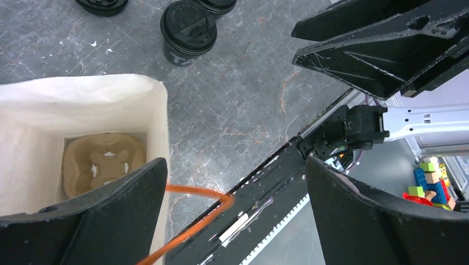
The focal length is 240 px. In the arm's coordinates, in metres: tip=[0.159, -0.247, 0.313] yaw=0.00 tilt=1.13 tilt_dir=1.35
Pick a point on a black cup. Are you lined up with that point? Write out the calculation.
Black cup: pixel (188, 25)
Going straight down, the gripper lands at: (166, 175)
Error right in the image ~ 0.006 m
Error up in the image ~ 0.226 m
Image right, in the arm's axes = (cos(yaw), sin(yaw)) = (cos(0.00), sin(0.00)) = (1.000, 0.000)
Image up, in the arm's axes = (-sin(yaw), cos(yaw)) = (0.000, 1.000)
Move = error right * image right + error up * image up = 0.006 * (1.000, 0.000) + 0.226 * (0.000, 1.000) = (0.006, 0.226) m
Target = tip + move = (0.159, -0.247) + (0.006, 0.226) = (0.165, -0.021) m
Distance to move = sqrt(0.006**2 + 0.226**2) = 0.226 m
Lined up (within 0.02 m)? 0.226 >= 0.02, so no
